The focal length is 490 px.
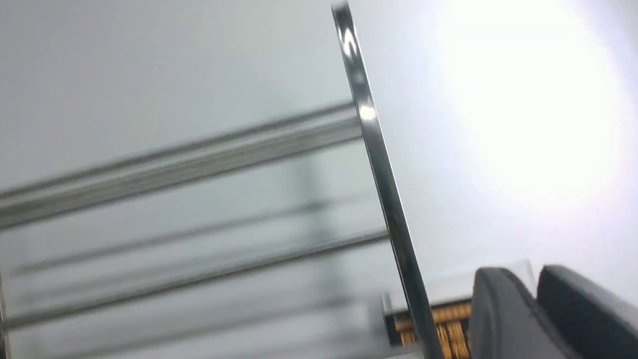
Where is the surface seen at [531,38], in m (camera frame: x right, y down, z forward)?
(0.283, -0.187, 0.662)

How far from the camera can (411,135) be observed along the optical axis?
2.118 ft

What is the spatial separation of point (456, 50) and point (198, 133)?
1.196 ft

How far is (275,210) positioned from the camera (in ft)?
2.069

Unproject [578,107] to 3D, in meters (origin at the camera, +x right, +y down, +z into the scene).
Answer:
(0.333, -0.093, 0.640)

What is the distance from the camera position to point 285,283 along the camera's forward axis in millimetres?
619

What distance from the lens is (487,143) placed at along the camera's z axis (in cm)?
63.7

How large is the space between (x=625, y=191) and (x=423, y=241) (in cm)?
25.7

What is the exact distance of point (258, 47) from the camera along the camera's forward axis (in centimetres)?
68.5

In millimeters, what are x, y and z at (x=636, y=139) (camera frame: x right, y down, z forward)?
(400, -50, 627)

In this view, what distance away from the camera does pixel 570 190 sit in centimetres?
61.8

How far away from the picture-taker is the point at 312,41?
0.681 m

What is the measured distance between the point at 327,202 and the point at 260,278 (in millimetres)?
128

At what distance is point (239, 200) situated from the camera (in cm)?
63.6

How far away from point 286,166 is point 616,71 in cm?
44.5

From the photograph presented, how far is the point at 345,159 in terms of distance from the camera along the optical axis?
63.5cm

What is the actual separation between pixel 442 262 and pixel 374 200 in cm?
11.3

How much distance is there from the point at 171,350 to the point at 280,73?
0.388m
